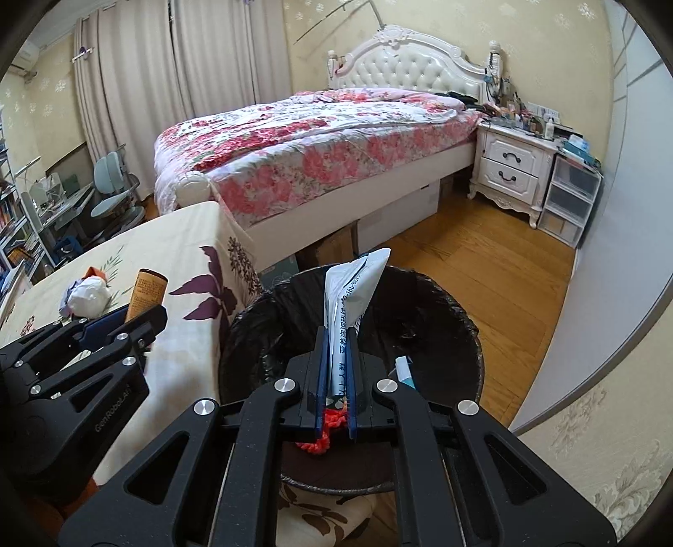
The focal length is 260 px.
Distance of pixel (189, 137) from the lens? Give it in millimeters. 1129 millimeters.
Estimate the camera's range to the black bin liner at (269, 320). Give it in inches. 12.1 inches.
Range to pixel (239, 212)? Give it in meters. 0.681 meters.
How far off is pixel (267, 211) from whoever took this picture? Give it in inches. 29.3 inches.
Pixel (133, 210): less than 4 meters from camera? Yes.
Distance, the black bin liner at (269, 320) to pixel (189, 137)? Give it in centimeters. 136.2 centimeters.
